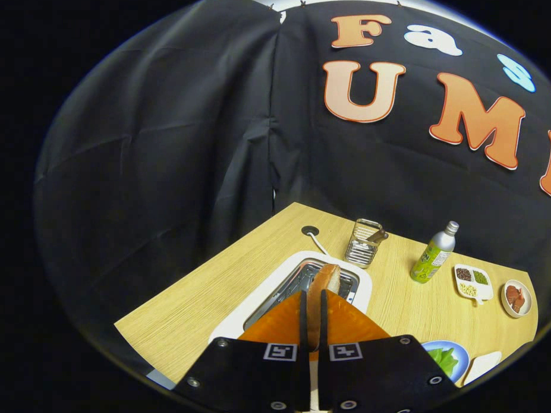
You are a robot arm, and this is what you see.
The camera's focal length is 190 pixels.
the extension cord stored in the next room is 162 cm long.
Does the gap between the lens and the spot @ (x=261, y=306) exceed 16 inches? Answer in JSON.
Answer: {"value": false}
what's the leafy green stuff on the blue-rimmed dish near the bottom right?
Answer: lettuce or similar leafy greens
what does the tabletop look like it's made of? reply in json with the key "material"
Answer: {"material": "wood"}
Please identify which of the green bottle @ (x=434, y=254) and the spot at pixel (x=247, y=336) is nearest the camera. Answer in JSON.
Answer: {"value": "spot at pixel (x=247, y=336)"}
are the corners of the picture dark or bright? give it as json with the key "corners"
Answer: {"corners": "dark"}
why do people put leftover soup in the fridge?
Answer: keeping it cold slows down bacteria so it stays safe to eat for longer.
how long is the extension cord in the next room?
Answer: 162 cm
